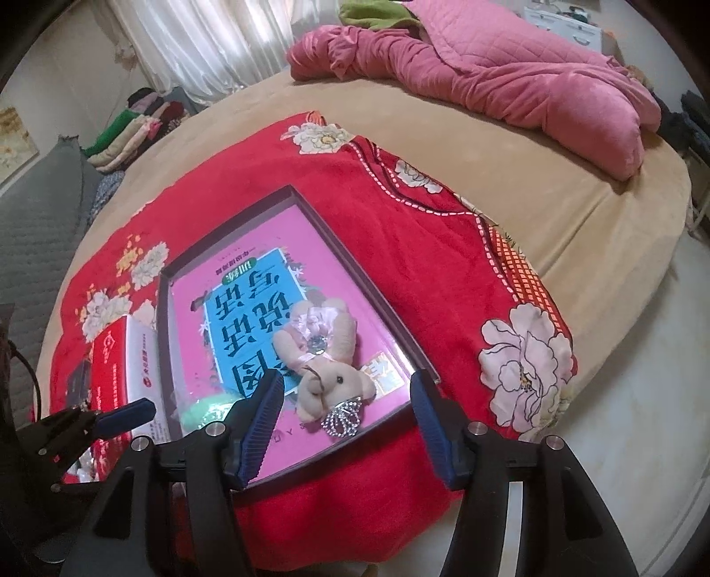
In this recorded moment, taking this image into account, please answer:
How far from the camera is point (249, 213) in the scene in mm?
334

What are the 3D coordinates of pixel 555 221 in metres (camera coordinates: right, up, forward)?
(0.232, 0.093, 0.235)

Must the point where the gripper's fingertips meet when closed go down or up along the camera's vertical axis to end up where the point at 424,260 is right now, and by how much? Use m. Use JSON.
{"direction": "up", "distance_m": 0.076}

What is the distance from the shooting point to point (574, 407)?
0.723 feet

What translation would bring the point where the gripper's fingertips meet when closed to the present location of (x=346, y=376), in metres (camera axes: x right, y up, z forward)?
(-0.003, -0.013, 0.055)

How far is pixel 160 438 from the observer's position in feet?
0.572

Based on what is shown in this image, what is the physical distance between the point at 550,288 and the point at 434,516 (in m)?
0.222

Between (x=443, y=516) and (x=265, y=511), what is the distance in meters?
0.148

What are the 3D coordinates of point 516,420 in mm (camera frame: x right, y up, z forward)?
(131, -92, 172)

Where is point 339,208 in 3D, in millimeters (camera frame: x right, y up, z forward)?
(-12, 112, 312)

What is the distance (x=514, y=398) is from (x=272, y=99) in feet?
3.664

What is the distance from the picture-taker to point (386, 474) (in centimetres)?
17.1

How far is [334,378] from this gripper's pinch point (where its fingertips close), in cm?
5.3

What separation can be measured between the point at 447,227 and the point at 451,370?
150 millimetres

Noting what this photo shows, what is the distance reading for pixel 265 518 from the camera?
16.6cm

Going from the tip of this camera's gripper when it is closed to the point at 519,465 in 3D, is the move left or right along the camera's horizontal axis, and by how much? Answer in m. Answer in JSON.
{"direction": "right", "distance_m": 0.048}

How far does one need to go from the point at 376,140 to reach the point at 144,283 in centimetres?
47.2

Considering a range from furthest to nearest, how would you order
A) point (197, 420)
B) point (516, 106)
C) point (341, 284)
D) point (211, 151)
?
point (211, 151) → point (516, 106) → point (341, 284) → point (197, 420)

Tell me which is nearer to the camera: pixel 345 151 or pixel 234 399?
pixel 234 399

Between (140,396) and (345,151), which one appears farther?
(345,151)

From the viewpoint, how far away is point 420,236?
262 millimetres

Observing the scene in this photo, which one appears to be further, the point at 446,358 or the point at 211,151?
the point at 211,151

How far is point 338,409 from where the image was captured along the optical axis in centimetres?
17.1

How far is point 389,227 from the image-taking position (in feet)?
0.897

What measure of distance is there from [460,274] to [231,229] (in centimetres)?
28.9

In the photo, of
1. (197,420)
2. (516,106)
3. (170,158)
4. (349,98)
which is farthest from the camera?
(170,158)

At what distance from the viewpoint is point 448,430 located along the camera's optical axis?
0.077m
